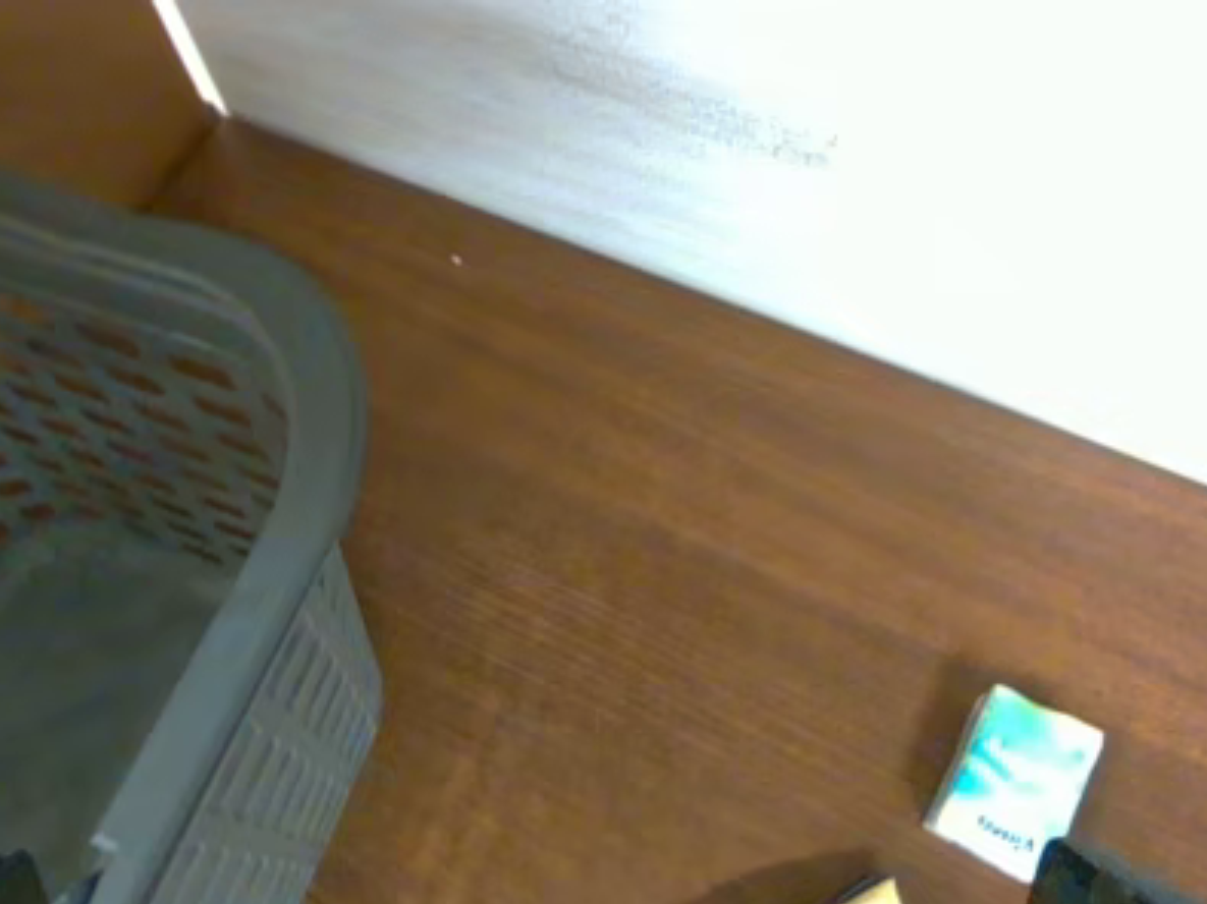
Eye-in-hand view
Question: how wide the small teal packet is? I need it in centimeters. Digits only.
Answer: 5.5

